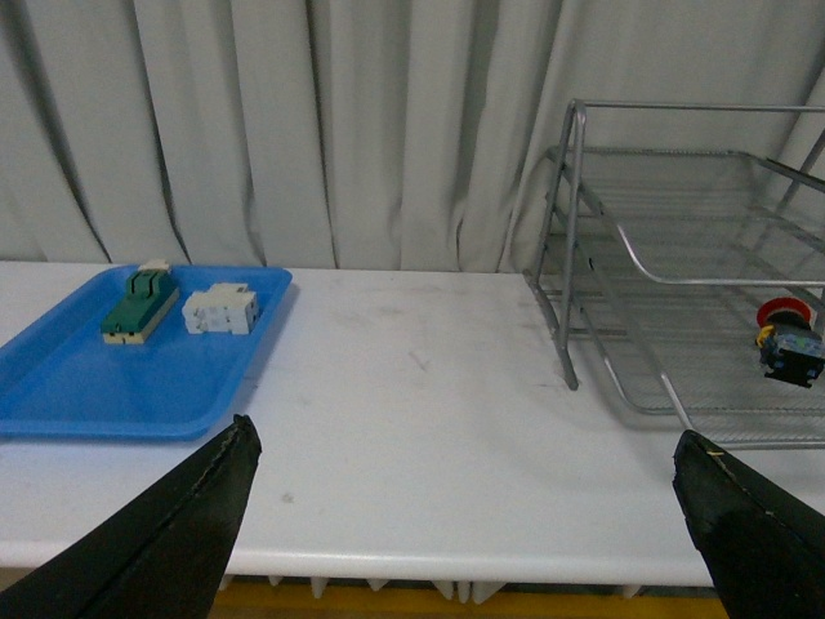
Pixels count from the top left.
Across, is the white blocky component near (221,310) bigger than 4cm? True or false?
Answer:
true
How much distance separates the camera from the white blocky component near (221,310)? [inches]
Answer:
23.0in
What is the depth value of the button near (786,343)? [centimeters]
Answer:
39.0cm
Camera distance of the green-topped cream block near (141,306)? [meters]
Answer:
0.598m
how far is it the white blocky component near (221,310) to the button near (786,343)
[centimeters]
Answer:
54.2cm
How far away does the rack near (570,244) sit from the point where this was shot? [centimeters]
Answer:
53.8cm
